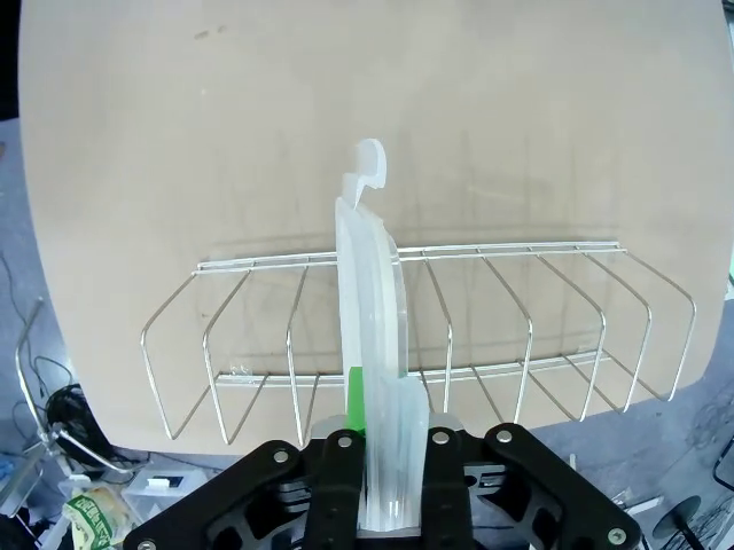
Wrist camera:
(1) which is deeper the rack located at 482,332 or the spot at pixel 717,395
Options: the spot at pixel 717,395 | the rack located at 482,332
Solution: the spot at pixel 717,395
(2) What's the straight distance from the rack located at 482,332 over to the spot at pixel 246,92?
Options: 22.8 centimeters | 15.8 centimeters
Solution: 22.8 centimeters
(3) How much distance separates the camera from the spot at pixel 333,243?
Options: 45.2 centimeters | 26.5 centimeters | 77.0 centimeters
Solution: 26.5 centimeters
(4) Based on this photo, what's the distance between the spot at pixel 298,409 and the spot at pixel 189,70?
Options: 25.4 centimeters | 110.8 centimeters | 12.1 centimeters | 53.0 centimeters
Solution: 25.4 centimeters
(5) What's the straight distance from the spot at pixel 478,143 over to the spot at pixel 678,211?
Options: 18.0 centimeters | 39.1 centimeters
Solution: 18.0 centimeters
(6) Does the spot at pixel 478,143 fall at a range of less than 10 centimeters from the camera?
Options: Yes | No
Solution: No
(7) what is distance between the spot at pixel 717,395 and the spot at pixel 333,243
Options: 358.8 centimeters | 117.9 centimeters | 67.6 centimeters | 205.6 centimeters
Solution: 205.6 centimeters
